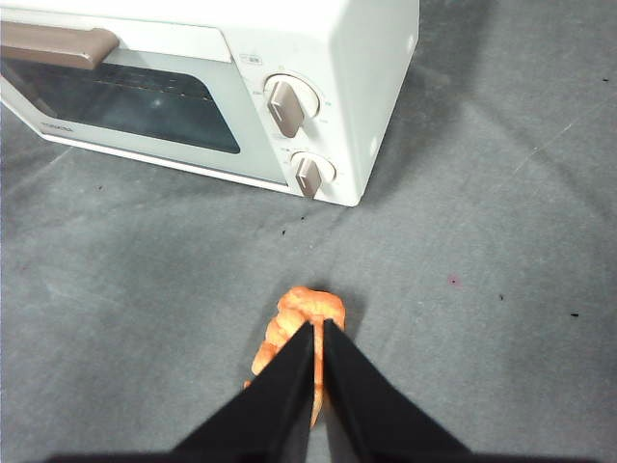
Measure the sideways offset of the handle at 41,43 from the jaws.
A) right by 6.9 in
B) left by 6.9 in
B)
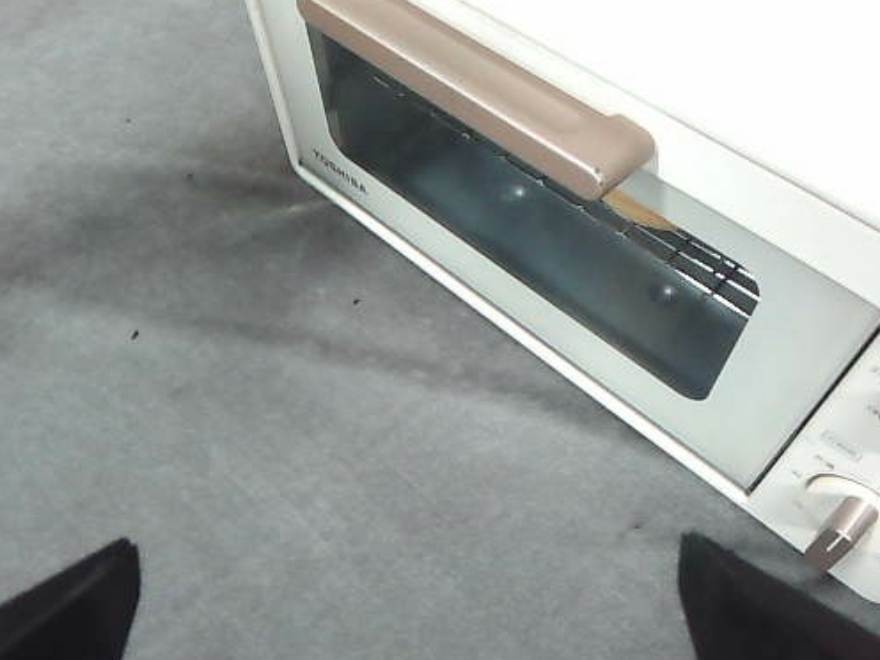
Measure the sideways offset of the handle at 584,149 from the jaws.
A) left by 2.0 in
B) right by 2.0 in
B)
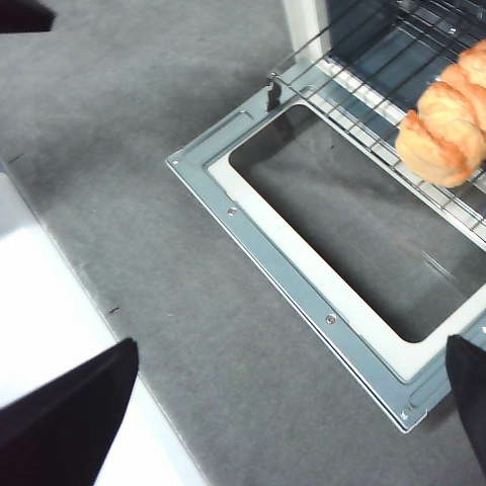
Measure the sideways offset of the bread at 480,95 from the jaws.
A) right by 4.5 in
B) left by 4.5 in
A)
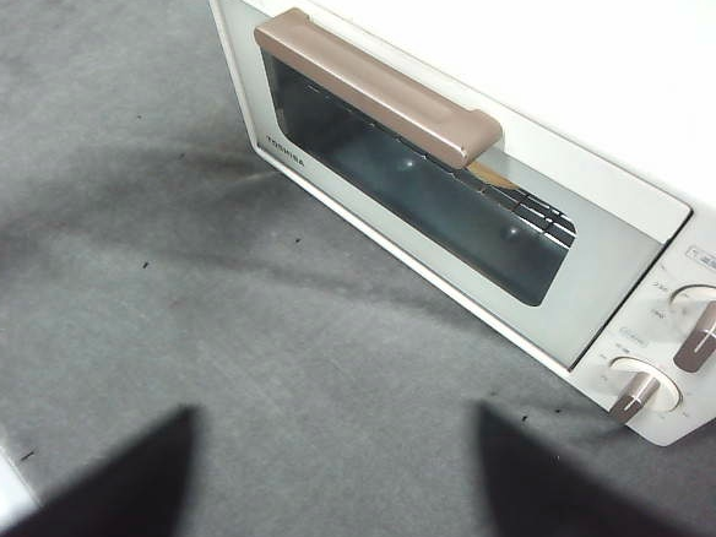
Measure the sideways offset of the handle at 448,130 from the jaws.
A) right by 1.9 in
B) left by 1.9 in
A)
